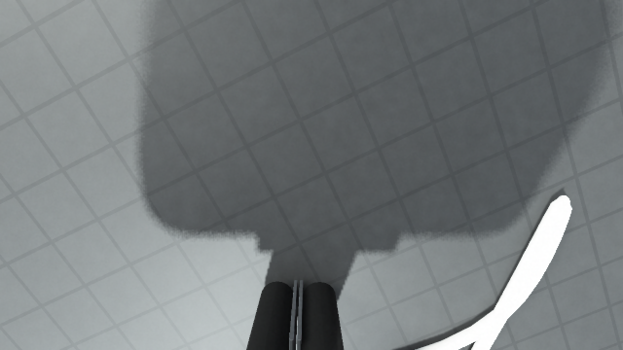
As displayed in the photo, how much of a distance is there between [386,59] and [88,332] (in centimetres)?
15.9

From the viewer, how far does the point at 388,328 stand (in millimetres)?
116

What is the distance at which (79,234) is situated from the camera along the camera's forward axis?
104mm

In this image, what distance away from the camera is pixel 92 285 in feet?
0.357

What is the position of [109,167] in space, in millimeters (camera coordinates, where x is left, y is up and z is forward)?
(72, 3, 98)

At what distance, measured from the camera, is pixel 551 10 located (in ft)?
0.294

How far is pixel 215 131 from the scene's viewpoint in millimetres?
96

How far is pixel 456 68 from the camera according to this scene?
9.3cm

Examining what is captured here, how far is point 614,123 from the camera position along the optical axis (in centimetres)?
9.8

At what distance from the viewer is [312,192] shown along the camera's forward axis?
0.102m

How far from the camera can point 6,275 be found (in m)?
0.107

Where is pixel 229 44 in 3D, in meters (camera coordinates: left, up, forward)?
(0.027, 0.043, 0.090)

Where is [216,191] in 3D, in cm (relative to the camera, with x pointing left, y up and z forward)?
(3.5, -0.6, 10.1)
